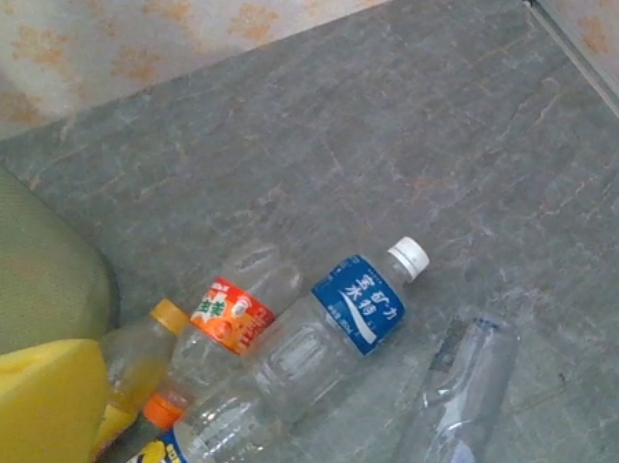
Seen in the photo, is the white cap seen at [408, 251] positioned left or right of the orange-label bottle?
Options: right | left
right
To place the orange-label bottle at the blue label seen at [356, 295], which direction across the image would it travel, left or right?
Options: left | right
right
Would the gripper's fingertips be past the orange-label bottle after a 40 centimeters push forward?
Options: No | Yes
Yes
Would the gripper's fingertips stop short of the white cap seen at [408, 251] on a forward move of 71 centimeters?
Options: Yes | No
No
